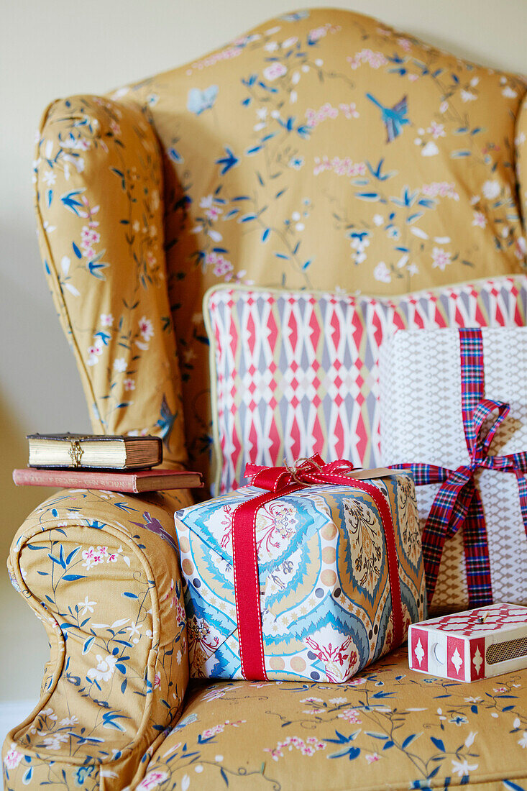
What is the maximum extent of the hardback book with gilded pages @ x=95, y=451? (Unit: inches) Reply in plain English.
At its longest, the hardback book with gilded pages @ x=95, y=451 measures roughly 5.3 inches.

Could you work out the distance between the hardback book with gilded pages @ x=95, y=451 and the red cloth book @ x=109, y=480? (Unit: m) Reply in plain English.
Going straight from the hardback book with gilded pages @ x=95, y=451 to the red cloth book @ x=109, y=480 covers 0.041 meters.

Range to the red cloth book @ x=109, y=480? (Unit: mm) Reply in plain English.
The red cloth book @ x=109, y=480 sits 955 millimeters from the camera.

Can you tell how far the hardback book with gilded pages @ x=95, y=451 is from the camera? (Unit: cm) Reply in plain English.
From the viewpoint of this photo, the hardback book with gilded pages @ x=95, y=451 is 97.9 centimeters away.

